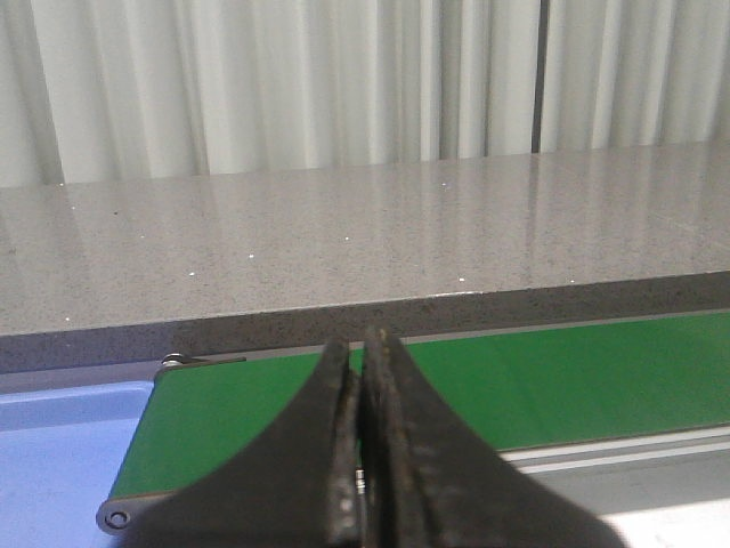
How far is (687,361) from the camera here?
470mm

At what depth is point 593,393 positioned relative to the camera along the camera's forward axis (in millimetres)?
438

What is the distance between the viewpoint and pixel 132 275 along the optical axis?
2.128 feet

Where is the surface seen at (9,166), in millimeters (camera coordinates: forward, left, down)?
(1090, 688, -159)

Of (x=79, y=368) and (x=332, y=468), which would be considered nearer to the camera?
(x=332, y=468)

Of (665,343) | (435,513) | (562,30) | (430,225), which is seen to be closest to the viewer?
(435,513)

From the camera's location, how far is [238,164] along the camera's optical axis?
1128 mm

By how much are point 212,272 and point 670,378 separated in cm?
46.9

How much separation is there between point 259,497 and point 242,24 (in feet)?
3.648

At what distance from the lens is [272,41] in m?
1.080

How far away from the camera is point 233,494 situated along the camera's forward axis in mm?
62

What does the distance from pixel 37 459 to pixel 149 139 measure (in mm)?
729

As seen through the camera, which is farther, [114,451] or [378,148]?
[378,148]

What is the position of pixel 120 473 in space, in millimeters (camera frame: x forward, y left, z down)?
(386, 168, 153)

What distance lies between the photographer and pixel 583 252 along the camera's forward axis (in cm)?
64.5

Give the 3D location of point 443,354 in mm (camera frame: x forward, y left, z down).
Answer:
(498, -69, 94)

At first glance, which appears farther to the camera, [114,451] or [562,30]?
[562,30]

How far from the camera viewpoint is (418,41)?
1.104 meters

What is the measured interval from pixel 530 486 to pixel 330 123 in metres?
1.111

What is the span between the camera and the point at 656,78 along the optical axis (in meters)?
1.155

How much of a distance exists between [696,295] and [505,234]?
0.220m

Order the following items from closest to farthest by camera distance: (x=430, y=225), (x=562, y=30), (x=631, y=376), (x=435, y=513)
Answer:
(x=435, y=513)
(x=631, y=376)
(x=430, y=225)
(x=562, y=30)

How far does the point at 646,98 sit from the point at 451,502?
4.287 ft
